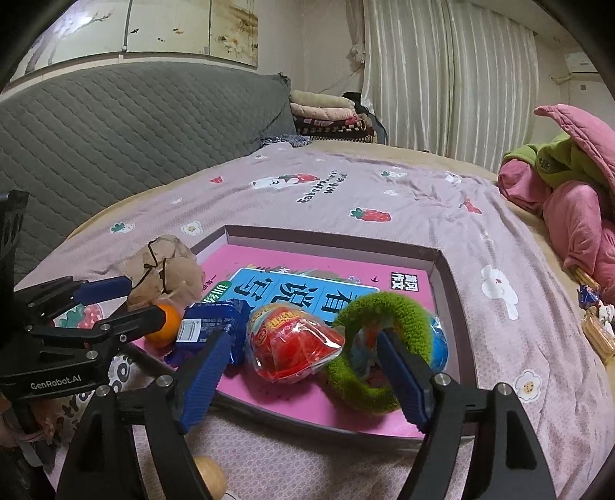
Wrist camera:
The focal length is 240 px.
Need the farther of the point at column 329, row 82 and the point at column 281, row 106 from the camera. the point at column 329, row 82
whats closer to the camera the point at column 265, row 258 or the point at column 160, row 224 the point at column 265, row 258
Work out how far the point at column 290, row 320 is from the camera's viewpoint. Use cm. 13.6 centimetres
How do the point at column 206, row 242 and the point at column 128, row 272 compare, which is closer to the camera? the point at column 128, row 272
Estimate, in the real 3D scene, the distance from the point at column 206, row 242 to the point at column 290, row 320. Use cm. 21.9 centimetres
